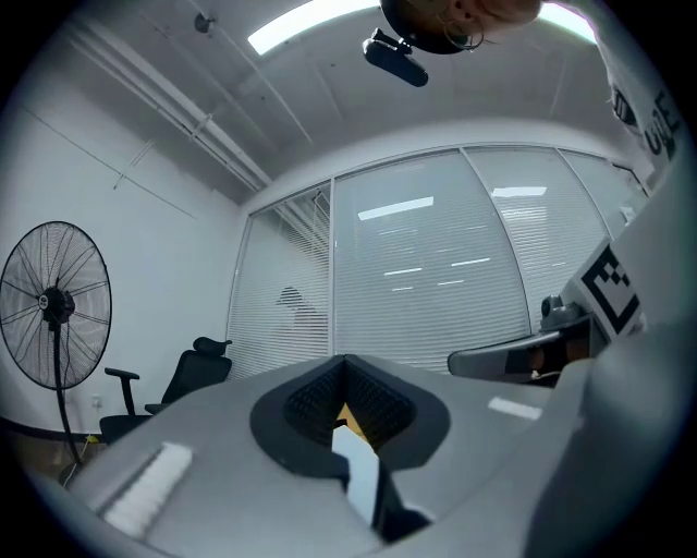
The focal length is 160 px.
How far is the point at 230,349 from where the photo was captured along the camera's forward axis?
1246 millimetres

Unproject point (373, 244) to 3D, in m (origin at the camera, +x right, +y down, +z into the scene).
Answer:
(0.183, -0.199, 1.027)

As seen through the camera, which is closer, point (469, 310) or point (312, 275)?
point (469, 310)

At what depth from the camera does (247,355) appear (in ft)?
3.758

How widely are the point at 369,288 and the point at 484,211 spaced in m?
0.873

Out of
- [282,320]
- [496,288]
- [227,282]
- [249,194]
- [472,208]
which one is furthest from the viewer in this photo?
[249,194]

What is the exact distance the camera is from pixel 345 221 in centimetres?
116.0

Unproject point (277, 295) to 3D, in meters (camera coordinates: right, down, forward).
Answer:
(-0.514, 0.155, 1.199)

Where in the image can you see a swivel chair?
(195,375)

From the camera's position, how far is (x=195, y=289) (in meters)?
1.185

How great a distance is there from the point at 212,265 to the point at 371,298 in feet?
5.111

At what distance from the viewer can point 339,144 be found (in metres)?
1.504

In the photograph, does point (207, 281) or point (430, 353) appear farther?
point (207, 281)

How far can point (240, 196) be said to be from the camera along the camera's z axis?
184.1 cm

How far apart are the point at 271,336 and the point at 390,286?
35.60 inches

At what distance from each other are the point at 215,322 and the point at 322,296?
1135 millimetres

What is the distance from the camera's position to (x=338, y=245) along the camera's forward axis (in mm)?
1123

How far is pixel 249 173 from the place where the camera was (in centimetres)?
157.4
